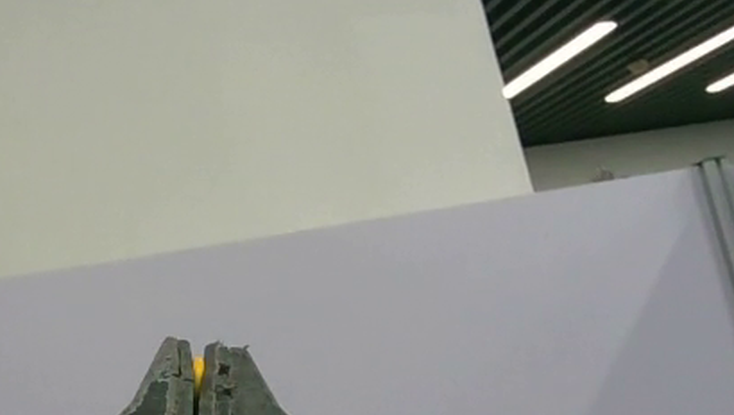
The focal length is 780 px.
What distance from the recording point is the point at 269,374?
2.621 ft

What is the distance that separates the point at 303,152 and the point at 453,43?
0.872 ft

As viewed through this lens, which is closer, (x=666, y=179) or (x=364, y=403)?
(x=364, y=403)

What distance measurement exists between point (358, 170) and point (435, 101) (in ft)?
0.484

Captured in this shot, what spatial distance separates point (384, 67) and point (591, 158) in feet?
11.455

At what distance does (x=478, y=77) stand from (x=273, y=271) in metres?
0.439

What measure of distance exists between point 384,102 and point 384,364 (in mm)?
360

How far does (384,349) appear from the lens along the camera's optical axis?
843mm

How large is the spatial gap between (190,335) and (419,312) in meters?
0.251

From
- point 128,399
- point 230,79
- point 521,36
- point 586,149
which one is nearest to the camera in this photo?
point 128,399

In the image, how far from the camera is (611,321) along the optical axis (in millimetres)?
942

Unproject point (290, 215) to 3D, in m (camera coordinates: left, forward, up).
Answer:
(0.097, 0.959, -0.010)

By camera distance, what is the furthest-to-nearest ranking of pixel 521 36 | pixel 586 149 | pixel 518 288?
pixel 586 149 > pixel 521 36 > pixel 518 288

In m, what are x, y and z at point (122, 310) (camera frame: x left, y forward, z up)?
(0.251, 0.761, -0.105)

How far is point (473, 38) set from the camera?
1102mm

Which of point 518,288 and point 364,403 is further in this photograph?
point 518,288

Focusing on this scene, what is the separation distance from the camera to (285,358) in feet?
2.647

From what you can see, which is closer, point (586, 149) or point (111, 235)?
point (111, 235)

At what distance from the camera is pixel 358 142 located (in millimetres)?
1012

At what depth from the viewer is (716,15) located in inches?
129.76

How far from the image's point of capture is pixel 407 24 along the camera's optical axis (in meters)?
1.073

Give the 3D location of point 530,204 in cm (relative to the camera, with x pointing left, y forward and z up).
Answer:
(-17.7, 91.7, 0.1)

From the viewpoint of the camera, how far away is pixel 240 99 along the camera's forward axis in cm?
96.9
